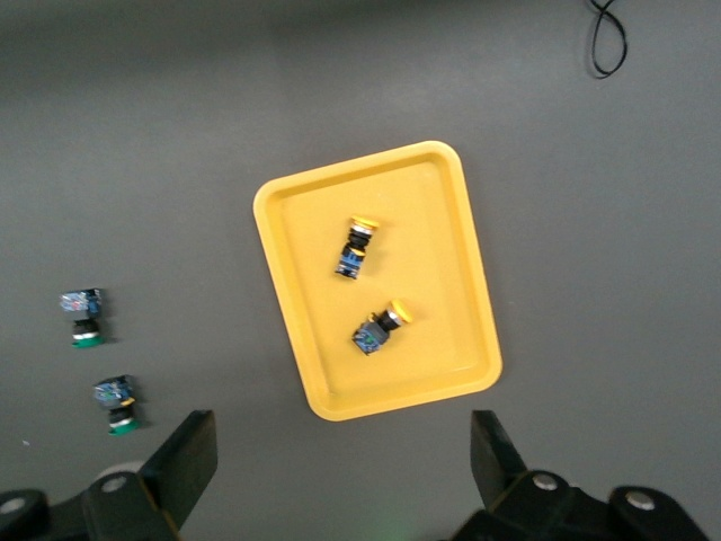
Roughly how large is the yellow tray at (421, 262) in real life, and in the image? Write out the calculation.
True size ~ 33.3 cm
Edges: (350, 160), (411, 405)
Size in the image = sqrt((411 - 350)**2 + (405 - 160)**2) = 252 px
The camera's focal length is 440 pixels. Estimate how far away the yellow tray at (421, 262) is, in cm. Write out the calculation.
Depth = focal length * true size / size in the image = 440 * 33.3 / 252 = 58.1 cm
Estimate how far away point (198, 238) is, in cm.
59.3
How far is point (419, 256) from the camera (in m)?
0.582
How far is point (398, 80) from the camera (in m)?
0.546
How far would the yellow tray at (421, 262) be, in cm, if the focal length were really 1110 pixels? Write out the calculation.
Depth = focal length * true size / size in the image = 1110 * 33.3 / 252 = 146.7 cm
